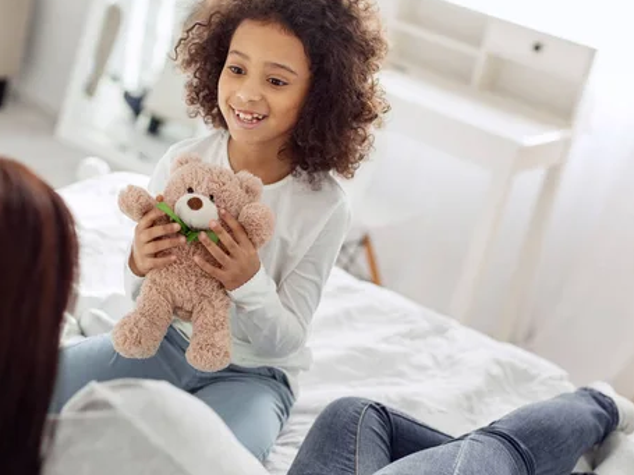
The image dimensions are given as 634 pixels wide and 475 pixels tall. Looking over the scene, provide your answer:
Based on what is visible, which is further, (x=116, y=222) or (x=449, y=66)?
(x=449, y=66)

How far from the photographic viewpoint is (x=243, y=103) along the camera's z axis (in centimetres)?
132

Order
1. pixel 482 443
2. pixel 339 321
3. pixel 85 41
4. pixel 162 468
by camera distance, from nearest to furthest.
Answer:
pixel 162 468
pixel 482 443
pixel 339 321
pixel 85 41

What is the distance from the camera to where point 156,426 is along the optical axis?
0.76 m

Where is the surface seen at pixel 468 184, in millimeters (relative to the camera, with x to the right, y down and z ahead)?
(407, -142, 2712)

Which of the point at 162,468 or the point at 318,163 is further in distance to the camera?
the point at 318,163

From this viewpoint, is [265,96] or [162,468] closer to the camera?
[162,468]

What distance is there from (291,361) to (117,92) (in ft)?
6.51

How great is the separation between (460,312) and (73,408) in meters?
1.64

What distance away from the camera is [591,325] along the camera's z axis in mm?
2552

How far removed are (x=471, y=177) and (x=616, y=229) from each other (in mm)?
414

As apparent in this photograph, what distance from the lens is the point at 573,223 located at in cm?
258

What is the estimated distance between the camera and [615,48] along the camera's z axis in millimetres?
2451

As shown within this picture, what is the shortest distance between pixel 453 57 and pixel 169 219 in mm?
1552

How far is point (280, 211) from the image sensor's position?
1.36 m

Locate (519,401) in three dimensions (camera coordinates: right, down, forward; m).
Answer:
(0.33, 0.27, 1.65)

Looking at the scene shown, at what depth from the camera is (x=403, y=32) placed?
2.66 meters

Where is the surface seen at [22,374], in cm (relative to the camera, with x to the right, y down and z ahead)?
(-20, 9, 69)

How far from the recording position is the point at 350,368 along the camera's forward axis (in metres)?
1.64

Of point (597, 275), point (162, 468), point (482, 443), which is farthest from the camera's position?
point (597, 275)

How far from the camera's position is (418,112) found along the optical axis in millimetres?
2289

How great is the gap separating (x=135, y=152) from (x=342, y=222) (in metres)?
1.86

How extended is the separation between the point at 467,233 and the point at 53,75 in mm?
1602
